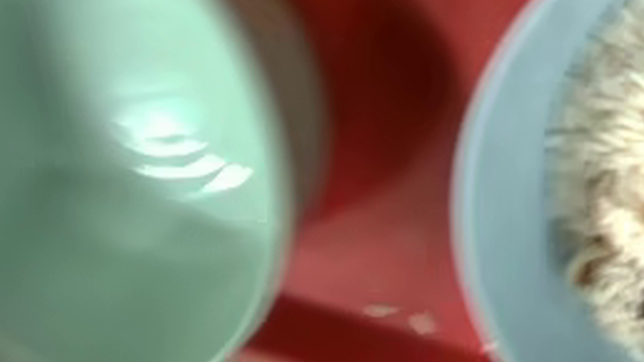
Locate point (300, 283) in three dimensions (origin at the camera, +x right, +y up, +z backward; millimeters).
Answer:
(-5, -27, -222)

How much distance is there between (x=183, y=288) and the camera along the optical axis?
0.692 feet

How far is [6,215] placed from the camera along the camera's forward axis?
222 millimetres

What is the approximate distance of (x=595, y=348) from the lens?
0.527ft

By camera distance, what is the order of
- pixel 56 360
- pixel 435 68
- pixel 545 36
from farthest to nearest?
pixel 56 360 > pixel 435 68 > pixel 545 36

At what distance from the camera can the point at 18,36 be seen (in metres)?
0.213

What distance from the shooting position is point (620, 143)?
156 mm

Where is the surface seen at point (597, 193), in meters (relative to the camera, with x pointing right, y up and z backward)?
(0.057, -0.003, -0.160)

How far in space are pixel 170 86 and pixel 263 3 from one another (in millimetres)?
48

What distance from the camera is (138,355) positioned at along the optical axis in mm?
199

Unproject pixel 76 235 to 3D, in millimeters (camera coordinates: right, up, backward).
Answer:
(-64, -14, -227)

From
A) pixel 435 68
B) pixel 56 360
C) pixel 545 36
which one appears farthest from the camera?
pixel 56 360

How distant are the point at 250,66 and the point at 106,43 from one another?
3.14 inches

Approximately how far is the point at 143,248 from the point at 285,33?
3.13 inches

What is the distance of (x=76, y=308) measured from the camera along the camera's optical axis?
0.706 ft

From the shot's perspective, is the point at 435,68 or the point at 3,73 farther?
the point at 3,73

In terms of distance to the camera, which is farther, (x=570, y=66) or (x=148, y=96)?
(x=148, y=96)

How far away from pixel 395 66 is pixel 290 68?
2.9 centimetres

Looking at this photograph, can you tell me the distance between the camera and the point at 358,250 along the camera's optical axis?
0.210m

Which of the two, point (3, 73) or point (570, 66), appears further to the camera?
point (3, 73)

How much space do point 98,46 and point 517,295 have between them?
12.4 cm

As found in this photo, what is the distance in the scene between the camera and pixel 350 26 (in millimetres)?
188

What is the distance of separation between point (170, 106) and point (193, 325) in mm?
57
